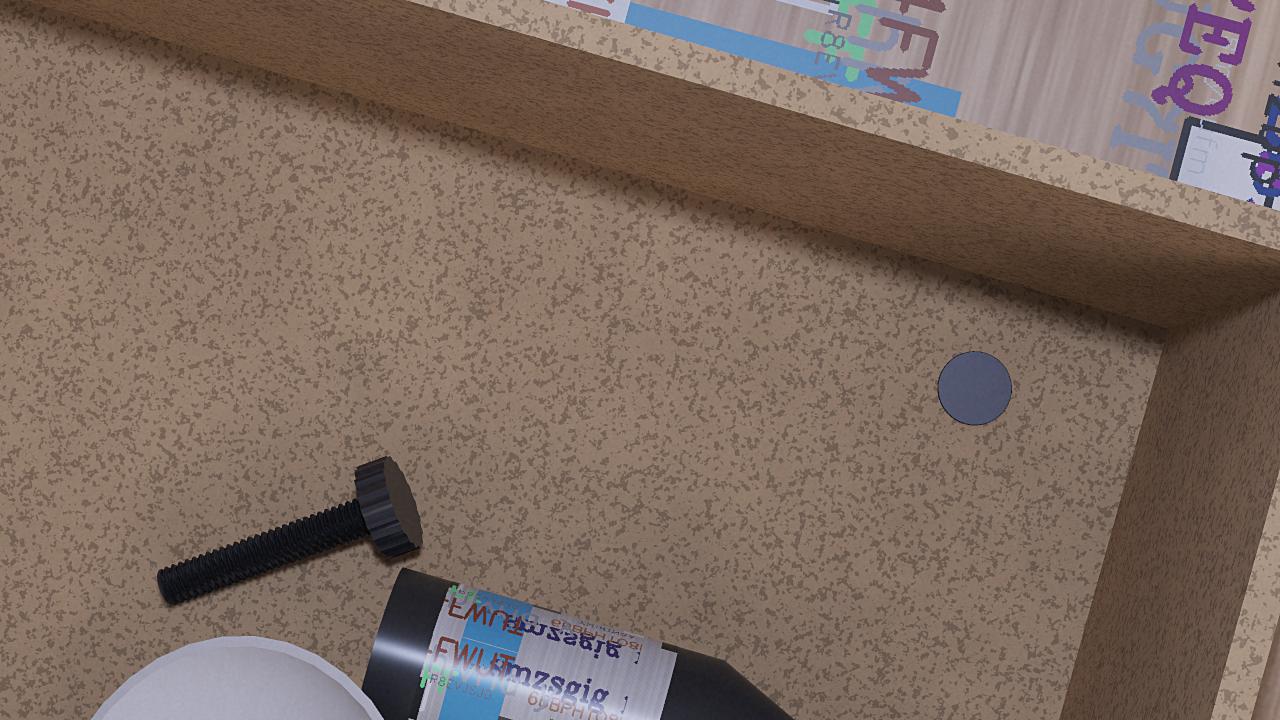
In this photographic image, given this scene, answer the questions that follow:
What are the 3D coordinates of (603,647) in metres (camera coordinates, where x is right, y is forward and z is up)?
(-0.010, 0.856, -0.082)

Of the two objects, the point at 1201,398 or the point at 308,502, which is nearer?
the point at 1201,398

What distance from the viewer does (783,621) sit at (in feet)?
2.947

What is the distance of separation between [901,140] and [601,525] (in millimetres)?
245

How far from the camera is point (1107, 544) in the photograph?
2.951 ft

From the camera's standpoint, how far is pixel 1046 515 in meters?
0.900

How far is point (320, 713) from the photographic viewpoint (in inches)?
33.90

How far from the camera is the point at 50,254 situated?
90.4 cm

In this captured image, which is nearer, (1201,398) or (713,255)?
(1201,398)

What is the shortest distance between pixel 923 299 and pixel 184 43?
0.234 m

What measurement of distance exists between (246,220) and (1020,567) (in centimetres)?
25.4

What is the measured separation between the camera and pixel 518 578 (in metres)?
0.899

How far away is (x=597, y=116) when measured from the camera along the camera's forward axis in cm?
79.6

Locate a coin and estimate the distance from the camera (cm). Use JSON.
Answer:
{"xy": [974, 388], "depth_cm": 90.0}

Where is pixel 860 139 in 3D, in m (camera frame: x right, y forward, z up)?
(0.051, 0.702, 0.051)

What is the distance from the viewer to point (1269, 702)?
0.900 m

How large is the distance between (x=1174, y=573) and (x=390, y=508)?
22.9cm
